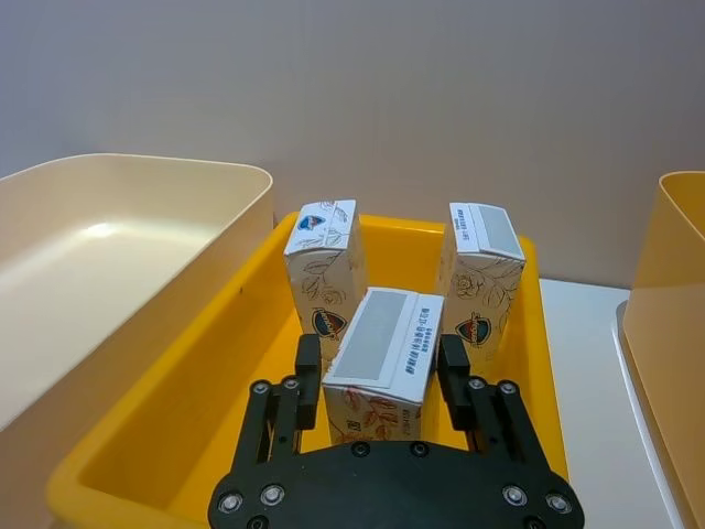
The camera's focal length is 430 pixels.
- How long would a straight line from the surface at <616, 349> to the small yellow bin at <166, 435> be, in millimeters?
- It's about 295 millimeters.
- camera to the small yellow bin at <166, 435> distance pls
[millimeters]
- 202 millimeters or so.
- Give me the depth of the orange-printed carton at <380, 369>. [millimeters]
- Depth: 153 millimeters.
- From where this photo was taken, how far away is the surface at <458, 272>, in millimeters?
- 226 millimeters from the camera.
